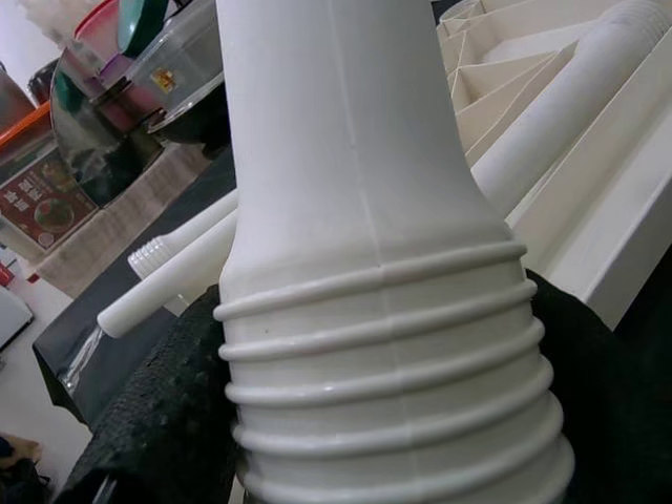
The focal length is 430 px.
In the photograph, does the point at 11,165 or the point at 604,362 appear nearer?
the point at 604,362

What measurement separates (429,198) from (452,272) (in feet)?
0.036

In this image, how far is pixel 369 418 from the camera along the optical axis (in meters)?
0.056

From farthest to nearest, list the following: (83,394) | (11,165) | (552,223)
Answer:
(11,165) > (83,394) > (552,223)

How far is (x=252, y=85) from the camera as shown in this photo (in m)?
0.068

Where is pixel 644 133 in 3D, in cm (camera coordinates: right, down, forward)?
(14.9, -5.7, 20.9)

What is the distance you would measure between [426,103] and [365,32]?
0.046 feet

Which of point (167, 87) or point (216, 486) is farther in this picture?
point (167, 87)

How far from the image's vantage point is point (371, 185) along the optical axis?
0.199ft

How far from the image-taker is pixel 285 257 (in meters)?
0.060

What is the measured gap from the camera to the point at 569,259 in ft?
0.612

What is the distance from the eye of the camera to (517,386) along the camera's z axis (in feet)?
0.197

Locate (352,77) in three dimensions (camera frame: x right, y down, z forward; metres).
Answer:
(0.002, -0.025, 0.062)

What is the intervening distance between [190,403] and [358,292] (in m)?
0.029

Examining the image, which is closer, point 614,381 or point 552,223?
point 614,381

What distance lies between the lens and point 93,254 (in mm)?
1074

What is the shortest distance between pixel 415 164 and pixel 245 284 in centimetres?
3.1

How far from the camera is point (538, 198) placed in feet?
0.676

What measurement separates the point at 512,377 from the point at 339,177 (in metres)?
0.037

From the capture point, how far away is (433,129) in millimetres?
66

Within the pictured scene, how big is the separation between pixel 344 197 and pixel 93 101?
1.309 metres

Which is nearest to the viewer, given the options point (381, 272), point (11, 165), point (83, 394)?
point (381, 272)

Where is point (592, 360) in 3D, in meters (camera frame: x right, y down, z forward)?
(0.039, 0.017, 0.066)
